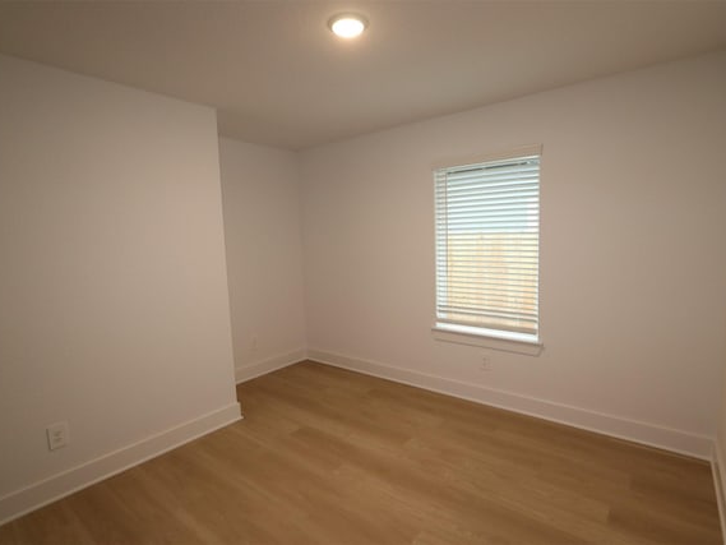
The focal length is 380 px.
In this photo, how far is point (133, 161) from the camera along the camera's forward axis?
2.44 m

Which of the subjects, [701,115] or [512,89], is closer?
[701,115]

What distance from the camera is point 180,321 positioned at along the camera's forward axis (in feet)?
8.86

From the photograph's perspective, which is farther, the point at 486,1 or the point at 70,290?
the point at 70,290

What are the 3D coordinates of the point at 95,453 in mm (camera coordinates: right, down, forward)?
(-1622, 1098, 2315)

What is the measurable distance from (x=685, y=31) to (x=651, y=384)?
2.01 meters

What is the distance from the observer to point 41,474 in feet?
6.96

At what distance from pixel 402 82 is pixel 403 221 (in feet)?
4.29

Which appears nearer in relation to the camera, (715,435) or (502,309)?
(715,435)

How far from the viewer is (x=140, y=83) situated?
2.38m

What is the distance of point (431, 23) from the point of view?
1763 millimetres

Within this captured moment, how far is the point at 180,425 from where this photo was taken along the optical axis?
2.70 meters

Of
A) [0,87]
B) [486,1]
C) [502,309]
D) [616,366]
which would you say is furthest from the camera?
[502,309]

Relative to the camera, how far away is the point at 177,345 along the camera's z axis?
2694mm

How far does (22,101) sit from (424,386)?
11.2ft

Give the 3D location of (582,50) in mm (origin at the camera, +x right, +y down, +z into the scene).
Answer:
(1201, -1213, 2036)

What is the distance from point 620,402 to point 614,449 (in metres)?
0.31

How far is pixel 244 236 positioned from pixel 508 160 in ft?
8.47

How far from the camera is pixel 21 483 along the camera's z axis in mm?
2056

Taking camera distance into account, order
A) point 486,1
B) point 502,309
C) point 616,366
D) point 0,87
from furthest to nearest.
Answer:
point 502,309
point 616,366
point 0,87
point 486,1

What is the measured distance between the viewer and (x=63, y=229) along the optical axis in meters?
2.17

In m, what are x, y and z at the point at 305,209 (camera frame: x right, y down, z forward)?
(-0.65, -0.71, 4.31)

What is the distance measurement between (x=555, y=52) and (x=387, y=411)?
2.69 metres
